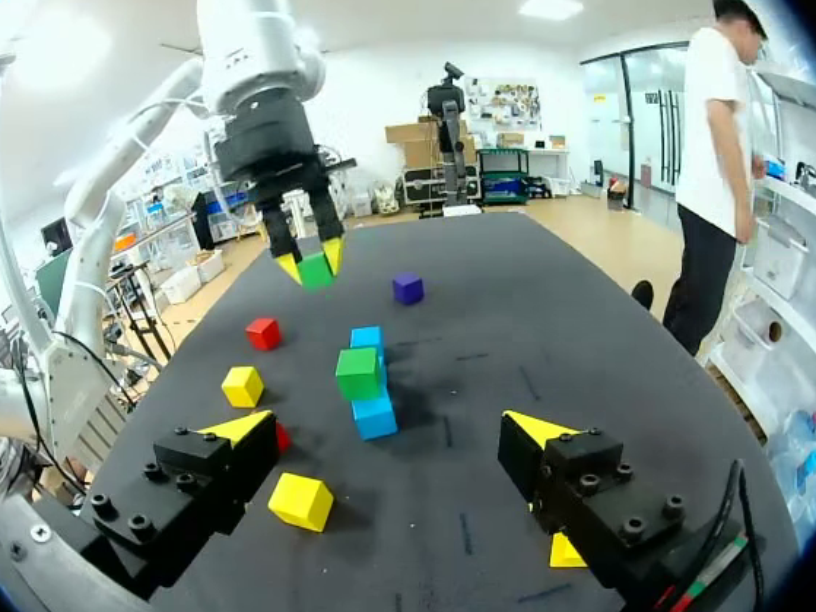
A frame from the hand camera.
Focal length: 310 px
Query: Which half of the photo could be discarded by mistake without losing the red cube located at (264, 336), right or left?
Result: right
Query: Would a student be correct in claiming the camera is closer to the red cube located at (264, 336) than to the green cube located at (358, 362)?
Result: no
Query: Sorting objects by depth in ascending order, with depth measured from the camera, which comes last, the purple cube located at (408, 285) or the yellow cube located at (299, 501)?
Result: the purple cube
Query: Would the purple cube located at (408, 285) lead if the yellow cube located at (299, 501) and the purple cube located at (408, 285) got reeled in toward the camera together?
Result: no
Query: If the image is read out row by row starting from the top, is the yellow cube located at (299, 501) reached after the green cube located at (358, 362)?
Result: yes
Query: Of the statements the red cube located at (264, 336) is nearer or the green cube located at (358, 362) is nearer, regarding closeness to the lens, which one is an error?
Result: the red cube is nearer
